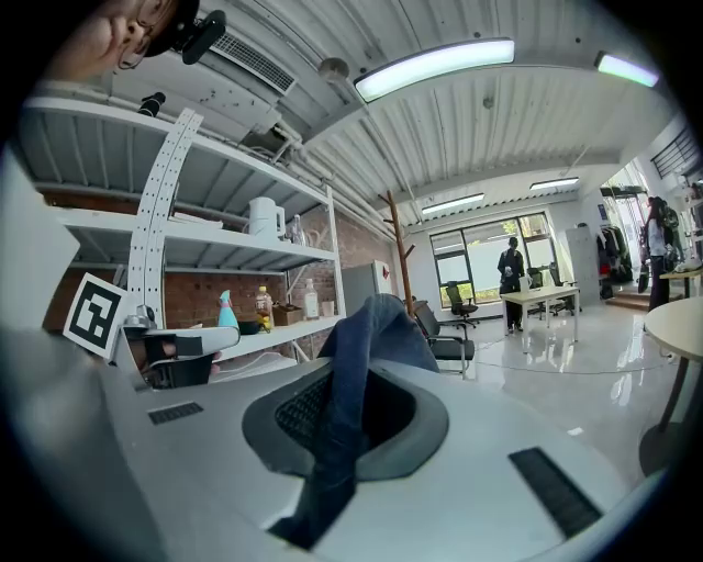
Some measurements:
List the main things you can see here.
Blue fabric, dark container, metal shelves, bottles, white kettle or pitcher, black-and-white marker, coat stand, chairs, tables, windows, people

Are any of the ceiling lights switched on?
Yes, the ceiling lights are on.

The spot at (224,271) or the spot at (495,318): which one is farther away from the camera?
The spot at (495,318).

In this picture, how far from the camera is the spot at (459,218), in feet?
12.4 ft.

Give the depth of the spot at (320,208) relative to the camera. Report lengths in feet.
4.0 ft.

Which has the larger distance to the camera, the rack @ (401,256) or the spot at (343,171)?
The spot at (343,171).

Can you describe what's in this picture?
A fisheye view of a bright room shows a piece of dark blue fabric draped over a dark basket-like container on a pale surface, with metal shelves on the left and people and tables in the background.

